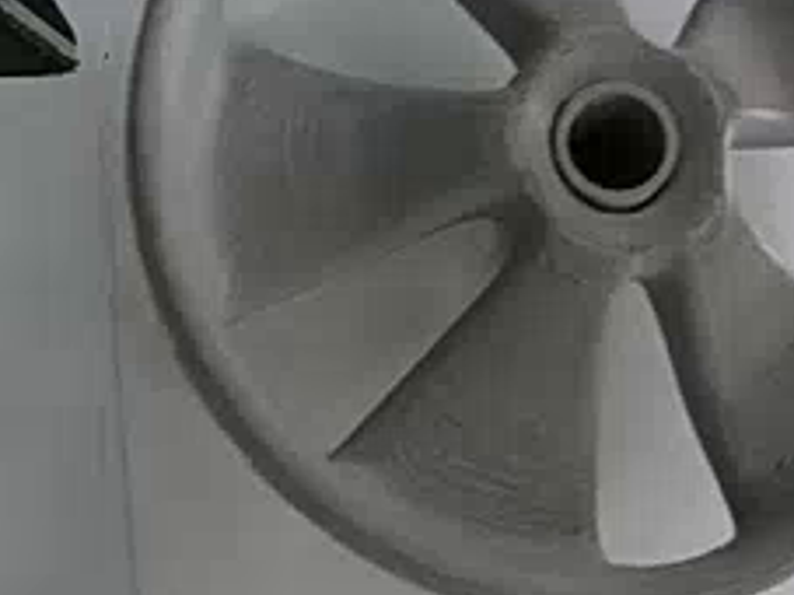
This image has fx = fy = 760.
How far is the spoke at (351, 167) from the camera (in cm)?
23.3
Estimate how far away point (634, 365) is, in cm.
34.3
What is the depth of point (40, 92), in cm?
34.4
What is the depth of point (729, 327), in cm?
24.9
